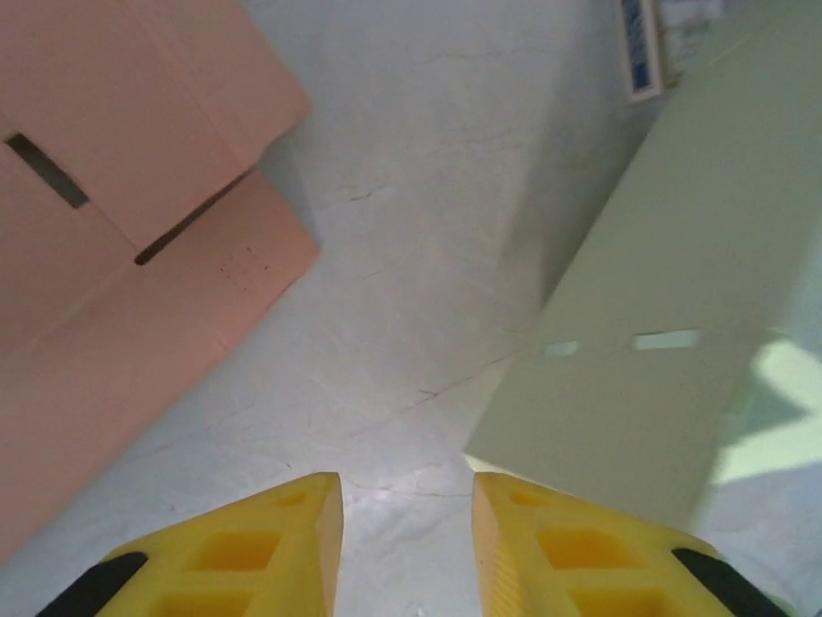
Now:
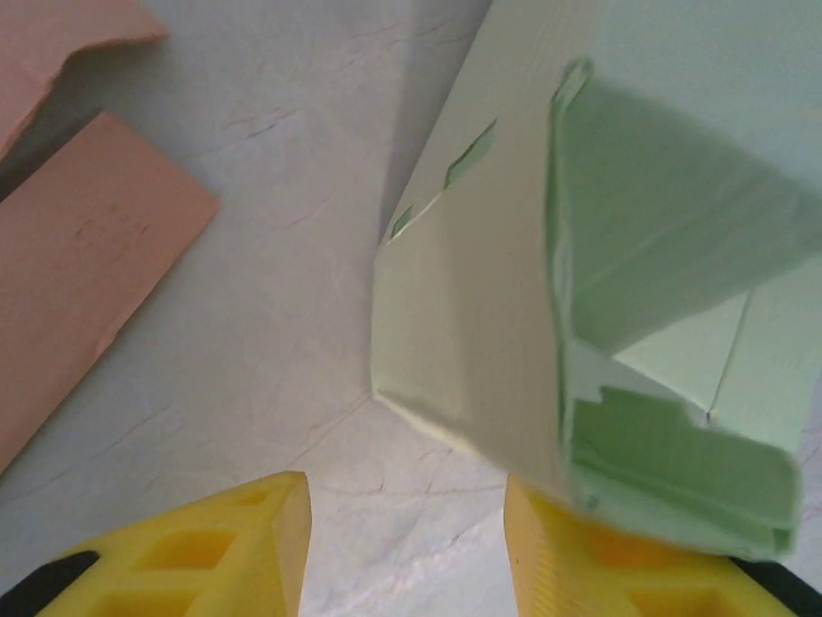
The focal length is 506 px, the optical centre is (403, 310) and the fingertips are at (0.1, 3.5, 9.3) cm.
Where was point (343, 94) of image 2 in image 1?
[425, 176]
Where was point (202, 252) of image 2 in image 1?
[300, 287]
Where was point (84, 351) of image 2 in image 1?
[204, 361]
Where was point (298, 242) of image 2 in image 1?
[370, 290]
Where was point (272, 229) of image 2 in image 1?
[354, 277]
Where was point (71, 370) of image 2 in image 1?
[195, 374]
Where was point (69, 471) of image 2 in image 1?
[173, 445]
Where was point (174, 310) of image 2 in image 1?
[270, 331]
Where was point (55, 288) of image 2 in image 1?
[197, 310]
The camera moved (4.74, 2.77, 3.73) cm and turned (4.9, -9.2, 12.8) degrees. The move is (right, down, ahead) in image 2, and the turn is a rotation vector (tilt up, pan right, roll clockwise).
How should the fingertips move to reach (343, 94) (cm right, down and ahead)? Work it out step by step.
In image 1: (425, 176)
Lens distortion: small
Without the rotation = (425, 176) rotated by (-4.9, 9.2, -12.8) degrees = (480, 209)
Parallax in x = 480 - 343 = 137 px
Pixels from centre = 480 - 403 = 77 px
Depth = (focal length · move right - pixels from centre · move ahead) / parallax = (506 · 4.74 - 77 · 3.73) / 137 = (2398.44 - 287.21) / 137 = 2111.23 / 137 = 15.4 cm
Right of the camera = (x - centre x) · depth / focal length = (343 - 403) · 15.4 / 506 = -1.8 cm
Down from the camera = (y - centre y) · depth / focal length = (94 - 310) · 15.4 / 506 = -6.6 cm
Offset = (right, down, depth) - fingertips = (-1.8, -6.6, 15.4) - (0.1, 3.5, 9.3) = (-1.9, -10.1, 6.1) cm
If I closed now, would that point be between the fingertips? no
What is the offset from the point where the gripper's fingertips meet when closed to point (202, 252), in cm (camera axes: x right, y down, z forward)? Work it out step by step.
In image 1: (300, 287)
Lens distortion: small
Without the rotation = (300, 287) rotated by (-4.9, 9.2, -12.8) degrees = (384, 344)
Parallax in x = 384 - 202 = 182 px
Pixels from centre = 384 - 403 = -19 px
Depth = (focal length · move right - pixels from centre · move ahead) / parallax = (506 · 4.74 - (-19) · 3.73) / 182 = (2398.44 - (-70.87)) / 182 = 2469.31 / 182 = 13.6 cm
Right of the camera = (x - centre x) · depth / focal length = (202 - 403) · 13.6 / 506 = -5.4 cm
Down from the camera = (y - centre y) · depth / focal length = (252 - 310) · 13.6 / 506 = -1.6 cm
Offset = (right, down, depth) - fingertips = (-5.4, -1.6, 13.6) - (0.1, 3.5, 9.3) = (-5.5, -5.1, 4.3) cm
If I closed now, would that point be between the fingertips? no
